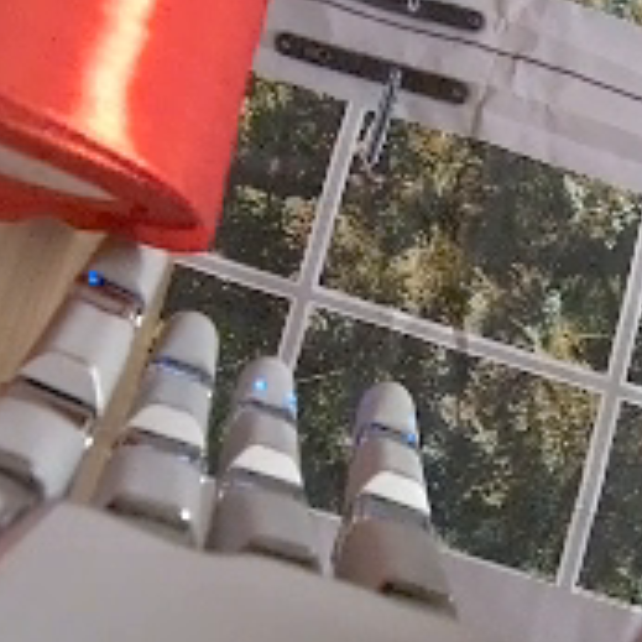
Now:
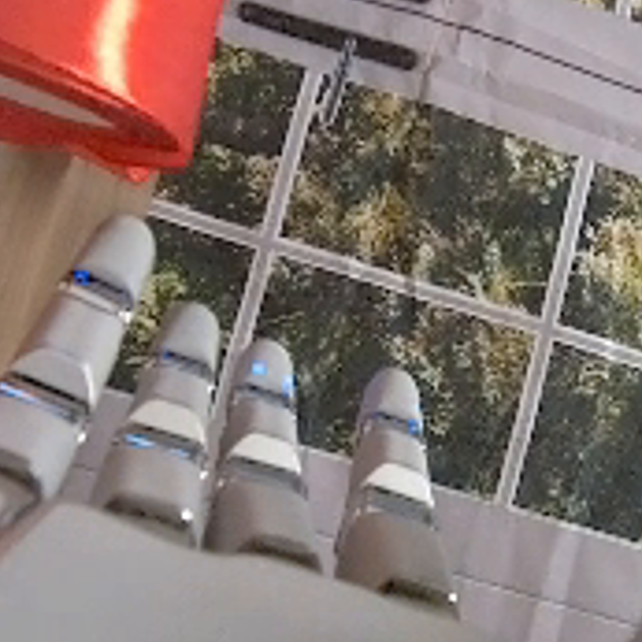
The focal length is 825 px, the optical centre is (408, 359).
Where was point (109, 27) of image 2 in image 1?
[106, 56]
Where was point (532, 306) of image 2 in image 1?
[597, 362]
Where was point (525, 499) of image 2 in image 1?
[590, 579]
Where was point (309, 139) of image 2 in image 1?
[351, 180]
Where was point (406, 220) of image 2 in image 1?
[457, 268]
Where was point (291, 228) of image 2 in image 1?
[330, 277]
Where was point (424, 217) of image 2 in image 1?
[477, 264]
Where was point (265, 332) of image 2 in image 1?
[303, 389]
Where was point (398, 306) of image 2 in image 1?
[448, 362]
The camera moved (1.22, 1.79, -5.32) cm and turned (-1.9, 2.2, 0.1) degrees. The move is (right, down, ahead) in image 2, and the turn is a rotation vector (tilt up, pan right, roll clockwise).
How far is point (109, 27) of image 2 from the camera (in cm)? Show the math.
In image 1: (106, 56)
Lens distortion: small, but non-square pixels can throw off triangulation
Depth ≈ 15.8 cm
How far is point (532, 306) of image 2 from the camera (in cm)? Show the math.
In image 1: (597, 362)
Lens distortion: small
With the camera's turn undone = (597, 362) rotated by (1.9, -2.2, -0.1) degrees = (564, 334)
Shift in x = 564 - 532 = 32 px
Pixels from centre = 564 - 408 = 156 px
Depth = (focal length * move right - pixels from centre * move ahead) / shift = (825 * 1.22 - 156 * (-5.32)) / 32 = (1006.5 - (-829.92)) / 32 = 1836.42 / 32 = 57.4 cm
